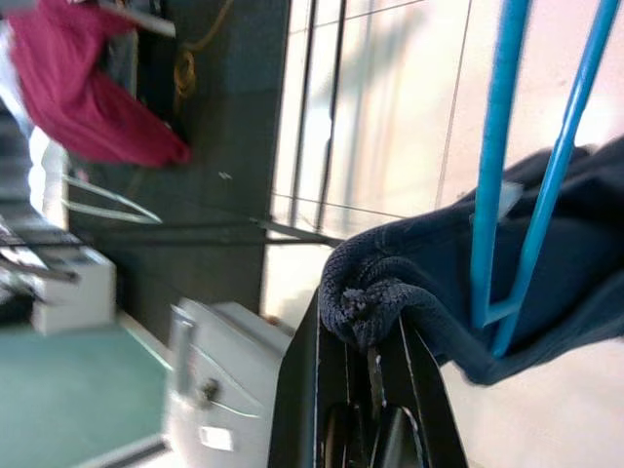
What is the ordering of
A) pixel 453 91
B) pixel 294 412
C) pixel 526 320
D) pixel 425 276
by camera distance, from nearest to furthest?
pixel 294 412, pixel 425 276, pixel 526 320, pixel 453 91

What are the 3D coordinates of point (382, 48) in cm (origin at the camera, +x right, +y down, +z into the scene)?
(17.7, -47.2, 100.8)

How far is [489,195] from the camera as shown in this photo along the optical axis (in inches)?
3.84

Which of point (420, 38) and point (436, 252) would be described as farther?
point (420, 38)

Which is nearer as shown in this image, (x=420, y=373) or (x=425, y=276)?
(x=420, y=373)

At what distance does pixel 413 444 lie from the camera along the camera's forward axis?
0.064m

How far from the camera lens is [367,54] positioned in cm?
103.8

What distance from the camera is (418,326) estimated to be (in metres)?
0.088

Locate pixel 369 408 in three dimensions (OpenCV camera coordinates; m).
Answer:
(0.010, 0.031, 0.070)

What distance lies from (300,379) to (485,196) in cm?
6.4

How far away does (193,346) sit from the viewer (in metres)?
1.105

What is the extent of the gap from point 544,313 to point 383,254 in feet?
0.237

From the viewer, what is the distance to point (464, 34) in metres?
0.881

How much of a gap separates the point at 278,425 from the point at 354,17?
1.164 meters

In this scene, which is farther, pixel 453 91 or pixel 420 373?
pixel 453 91

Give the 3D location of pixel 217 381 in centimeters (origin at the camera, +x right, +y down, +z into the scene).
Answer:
(-25.2, 39.3, 104.8)

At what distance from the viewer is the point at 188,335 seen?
1.113 m

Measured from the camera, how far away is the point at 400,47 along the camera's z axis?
97.6cm

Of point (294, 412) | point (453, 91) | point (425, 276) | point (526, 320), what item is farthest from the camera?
point (453, 91)

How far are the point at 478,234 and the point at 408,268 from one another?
25mm

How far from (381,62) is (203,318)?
0.827 metres

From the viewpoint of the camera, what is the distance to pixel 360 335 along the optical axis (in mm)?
75

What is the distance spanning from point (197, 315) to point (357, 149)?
0.634 m
